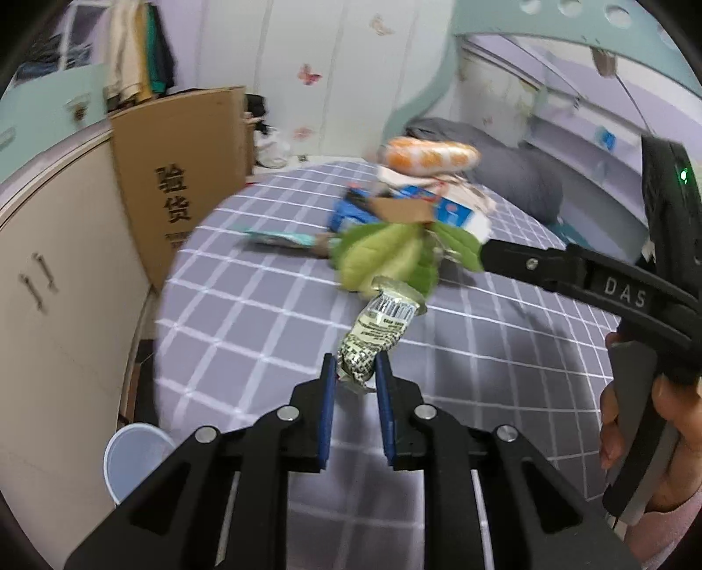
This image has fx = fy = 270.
the crumpled wrapper at [377, 333]/point [349, 224] farther from lens: point [349, 224]
direct distance the crumpled wrapper at [377, 333]–point [349, 224]: 0.121 m
sensor-to-point [262, 420] distance: 0.072 m
point [257, 373] depth estimate: 0.144 m
point [262, 420] to point [257, 373] straight line: 0.078 m
camera proximity point [141, 253] vs point [265, 388]: point [265, 388]
depth of point [143, 250]: 0.819 m
